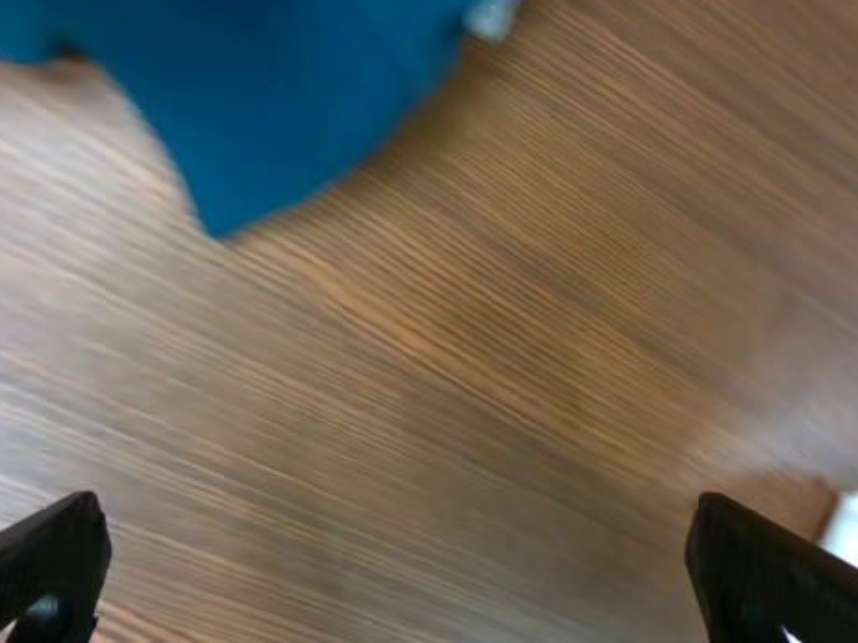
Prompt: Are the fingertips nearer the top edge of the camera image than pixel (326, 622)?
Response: yes

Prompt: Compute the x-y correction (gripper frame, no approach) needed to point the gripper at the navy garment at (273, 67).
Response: left by 30 mm, then up by 61 mm

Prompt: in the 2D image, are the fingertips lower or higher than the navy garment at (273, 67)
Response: lower

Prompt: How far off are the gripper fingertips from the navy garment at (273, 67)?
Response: 107 mm

